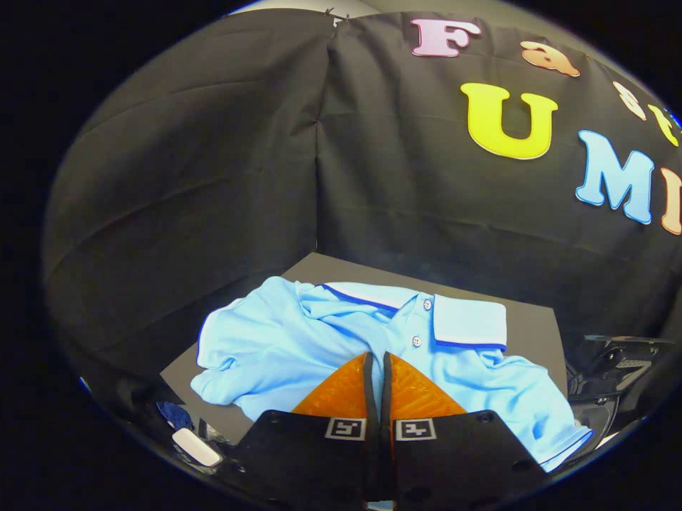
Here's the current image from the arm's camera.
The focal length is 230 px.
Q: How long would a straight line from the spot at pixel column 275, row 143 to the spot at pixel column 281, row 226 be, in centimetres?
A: 30.0 cm
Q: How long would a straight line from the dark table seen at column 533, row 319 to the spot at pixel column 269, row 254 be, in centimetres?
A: 71.6 cm
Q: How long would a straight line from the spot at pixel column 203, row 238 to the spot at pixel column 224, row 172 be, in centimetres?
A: 20.9 cm
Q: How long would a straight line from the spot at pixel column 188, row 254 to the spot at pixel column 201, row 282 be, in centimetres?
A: 10.3 cm
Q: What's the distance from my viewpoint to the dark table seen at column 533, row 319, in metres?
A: 0.201 m
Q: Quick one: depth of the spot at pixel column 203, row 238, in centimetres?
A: 56.0 cm
